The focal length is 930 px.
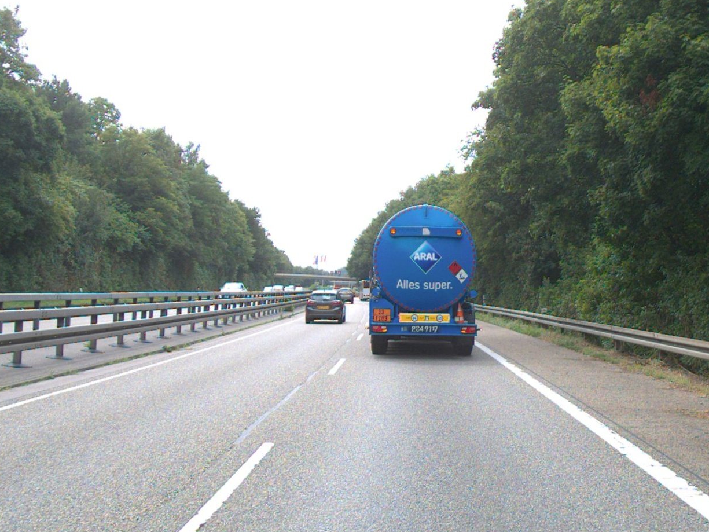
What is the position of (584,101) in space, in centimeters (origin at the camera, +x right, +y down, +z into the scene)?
(623, -426, 2506)

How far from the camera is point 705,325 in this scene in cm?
2344

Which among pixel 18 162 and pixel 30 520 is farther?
pixel 18 162

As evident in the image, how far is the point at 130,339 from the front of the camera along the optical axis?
83.1 ft

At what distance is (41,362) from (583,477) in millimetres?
12776

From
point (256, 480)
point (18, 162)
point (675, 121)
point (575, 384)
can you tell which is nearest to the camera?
point (256, 480)

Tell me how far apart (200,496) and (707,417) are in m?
7.11

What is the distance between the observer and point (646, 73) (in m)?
21.0

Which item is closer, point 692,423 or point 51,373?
point 692,423

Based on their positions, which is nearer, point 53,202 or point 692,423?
point 692,423

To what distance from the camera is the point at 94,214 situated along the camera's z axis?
245 feet

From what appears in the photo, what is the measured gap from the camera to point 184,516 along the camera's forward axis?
6431 millimetres

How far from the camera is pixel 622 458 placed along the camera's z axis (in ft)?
28.0

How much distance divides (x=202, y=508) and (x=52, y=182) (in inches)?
2406

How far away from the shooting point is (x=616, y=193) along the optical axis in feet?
95.3

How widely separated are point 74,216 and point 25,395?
171ft

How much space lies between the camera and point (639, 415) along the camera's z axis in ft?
37.9

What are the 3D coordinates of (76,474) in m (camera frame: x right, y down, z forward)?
(-2.30, 1.66, 7.99)

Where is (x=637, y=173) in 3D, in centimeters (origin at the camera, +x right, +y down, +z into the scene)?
(706, -221, 2290)

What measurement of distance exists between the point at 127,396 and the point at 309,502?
732 centimetres

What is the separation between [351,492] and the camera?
7158 mm

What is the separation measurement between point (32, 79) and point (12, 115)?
25.1ft

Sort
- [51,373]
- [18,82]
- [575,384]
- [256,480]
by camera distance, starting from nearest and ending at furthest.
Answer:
[256,480]
[575,384]
[51,373]
[18,82]
